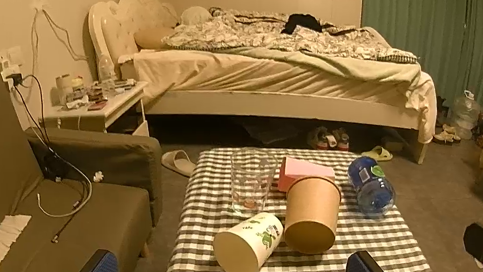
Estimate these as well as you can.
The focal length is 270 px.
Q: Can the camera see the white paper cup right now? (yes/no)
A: Yes.
